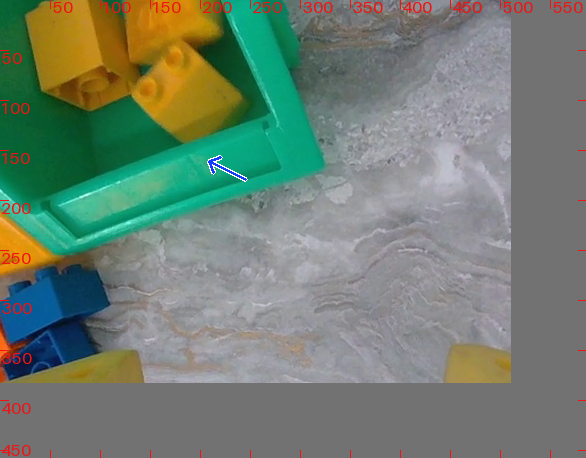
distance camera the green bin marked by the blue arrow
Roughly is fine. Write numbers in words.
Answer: Sixteen centimetres
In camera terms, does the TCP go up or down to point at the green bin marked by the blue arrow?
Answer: Up
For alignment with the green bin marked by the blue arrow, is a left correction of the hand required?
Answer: Yep
